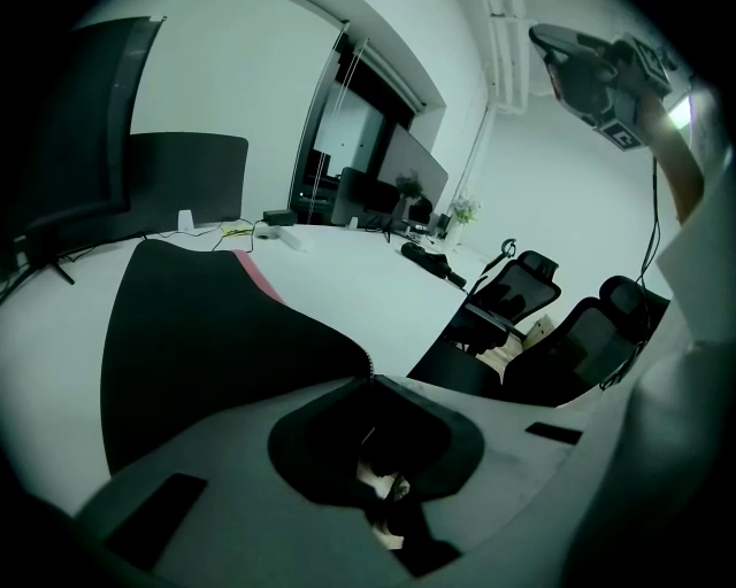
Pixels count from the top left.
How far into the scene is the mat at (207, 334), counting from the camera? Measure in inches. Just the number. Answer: 6.0
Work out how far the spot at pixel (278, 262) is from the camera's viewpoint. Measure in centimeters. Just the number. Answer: 35.8
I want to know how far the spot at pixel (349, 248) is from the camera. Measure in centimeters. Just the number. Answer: 56.7
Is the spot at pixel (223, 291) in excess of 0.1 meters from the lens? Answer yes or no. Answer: yes
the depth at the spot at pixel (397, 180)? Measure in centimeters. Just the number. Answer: 70.0
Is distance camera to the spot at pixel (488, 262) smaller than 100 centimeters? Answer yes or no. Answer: no
